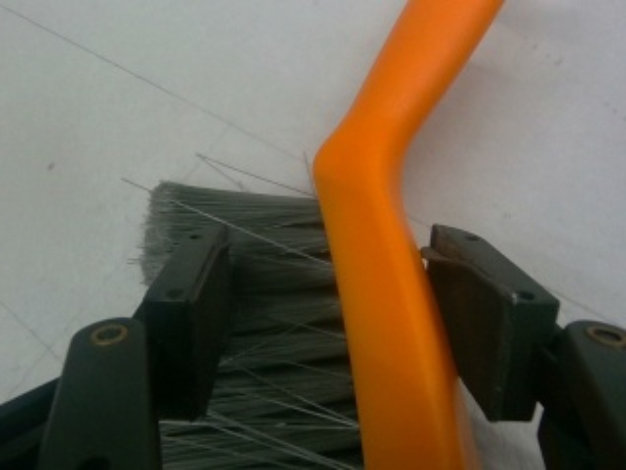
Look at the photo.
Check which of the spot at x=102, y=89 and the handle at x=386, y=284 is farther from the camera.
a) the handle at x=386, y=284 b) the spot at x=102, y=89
b)
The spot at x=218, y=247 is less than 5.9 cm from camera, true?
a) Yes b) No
b)
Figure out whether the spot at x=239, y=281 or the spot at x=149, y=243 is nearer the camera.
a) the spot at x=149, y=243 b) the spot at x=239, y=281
b)
